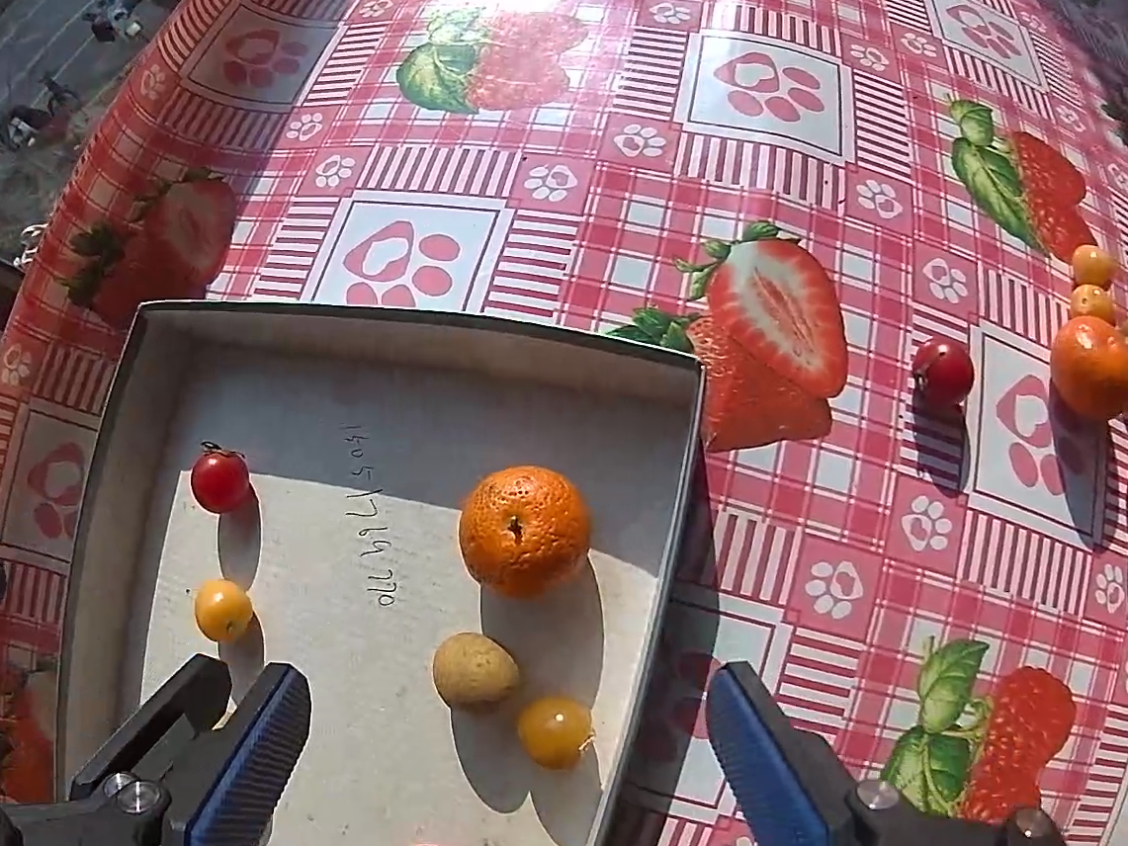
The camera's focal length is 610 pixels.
Comparing the red cherry tomato at (221,482) and the orange at (523,518), the physically smaller object is the red cherry tomato.
The displacement taking the red cherry tomato at (221,482) to the orange at (523,518), expressed in the camera's left/right, up/down and forward/back, is 0.105 meters right, 0.012 meters down and 0.039 meters back.
For the orange at (523,518) to get to the tray at (320,392), it must be dragged across the image to the left.
